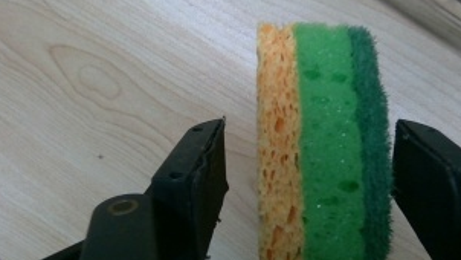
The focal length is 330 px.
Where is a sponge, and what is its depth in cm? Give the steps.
Location: (324, 141)
Opposite edges: (258, 164), (389, 163)
Size in pixels = √((389 − 258)² + (164 − 163)²) = 131 px
Physical size ≈ 2.6 cm
Distance = focal length × physical size ÷ size in pixels = 330 × 2.6 ÷ 131 = 6.5 cm
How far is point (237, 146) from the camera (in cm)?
16.7
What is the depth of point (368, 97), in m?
0.066
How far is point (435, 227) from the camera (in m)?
0.079
